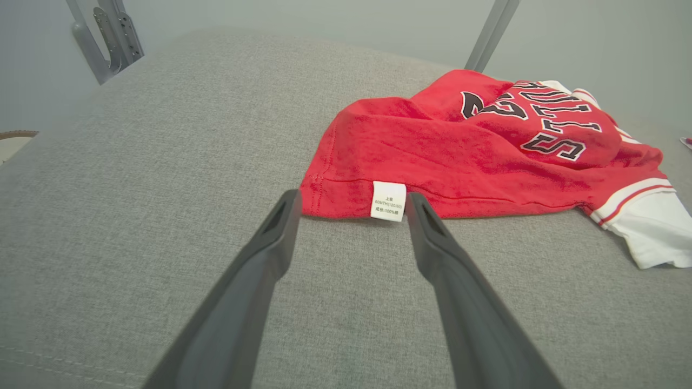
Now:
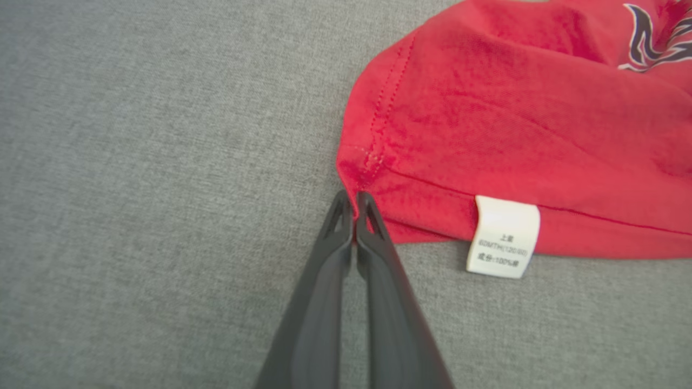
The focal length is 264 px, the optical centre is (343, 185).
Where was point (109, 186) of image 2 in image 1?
[175, 187]
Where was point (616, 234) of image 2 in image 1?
[444, 202]
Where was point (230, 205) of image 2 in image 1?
[235, 193]
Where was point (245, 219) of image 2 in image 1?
[242, 199]
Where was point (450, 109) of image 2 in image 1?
[342, 146]
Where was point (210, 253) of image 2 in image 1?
[224, 214]
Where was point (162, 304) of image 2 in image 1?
[199, 237]
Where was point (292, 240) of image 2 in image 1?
[266, 208]
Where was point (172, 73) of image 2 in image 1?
[207, 139]
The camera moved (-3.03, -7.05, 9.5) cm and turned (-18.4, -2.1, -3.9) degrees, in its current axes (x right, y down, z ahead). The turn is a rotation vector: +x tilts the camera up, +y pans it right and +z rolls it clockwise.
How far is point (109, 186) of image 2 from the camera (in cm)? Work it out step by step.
Match in image 1: (175, 187)
Lens distortion: too large to triangulate
Depth by eye ≈ 9.6 cm
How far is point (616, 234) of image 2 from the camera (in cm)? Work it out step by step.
Match in image 1: (444, 202)
Lens distortion: too large to triangulate
Depth by eye ≈ 11.2 cm
